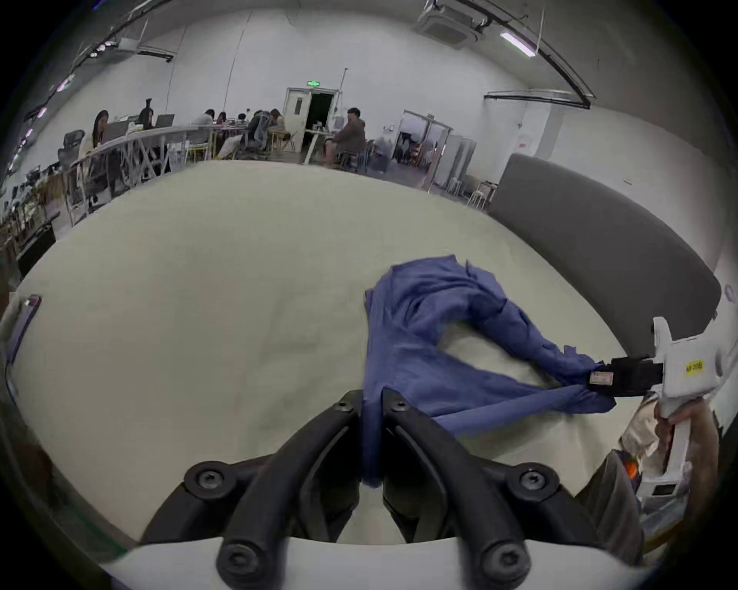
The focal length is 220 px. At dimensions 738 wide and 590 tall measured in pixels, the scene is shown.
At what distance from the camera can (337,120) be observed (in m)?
5.042

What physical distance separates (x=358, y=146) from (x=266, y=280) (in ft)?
13.308

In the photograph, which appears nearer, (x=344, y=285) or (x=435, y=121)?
(x=344, y=285)

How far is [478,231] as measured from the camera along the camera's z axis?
31.98 inches

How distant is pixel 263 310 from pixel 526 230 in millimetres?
1344

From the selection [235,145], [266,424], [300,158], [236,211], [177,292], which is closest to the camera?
[266,424]

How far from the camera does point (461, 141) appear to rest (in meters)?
5.007

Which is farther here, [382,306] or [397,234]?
[397,234]

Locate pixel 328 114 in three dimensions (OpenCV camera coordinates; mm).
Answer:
(-1203, -5283, 4884)

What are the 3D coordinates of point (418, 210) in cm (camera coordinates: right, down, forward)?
(19.0, -32.9, 78.9)

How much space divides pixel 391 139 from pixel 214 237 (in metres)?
7.190

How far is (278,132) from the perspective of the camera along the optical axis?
12.581ft

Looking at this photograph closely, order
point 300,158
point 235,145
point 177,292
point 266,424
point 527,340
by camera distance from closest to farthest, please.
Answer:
point 266,424
point 177,292
point 527,340
point 235,145
point 300,158

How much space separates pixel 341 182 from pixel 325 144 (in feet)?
11.233

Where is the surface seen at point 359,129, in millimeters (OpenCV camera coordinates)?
(-172, -2925, 3136)

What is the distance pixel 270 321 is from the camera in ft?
0.751

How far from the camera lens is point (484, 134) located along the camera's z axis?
18.247 ft

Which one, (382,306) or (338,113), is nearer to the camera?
(382,306)

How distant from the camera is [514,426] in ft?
0.590

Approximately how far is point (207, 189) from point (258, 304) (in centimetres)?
60.4

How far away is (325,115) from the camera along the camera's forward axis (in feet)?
16.105

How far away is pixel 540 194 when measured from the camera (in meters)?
0.890

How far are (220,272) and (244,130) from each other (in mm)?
4573
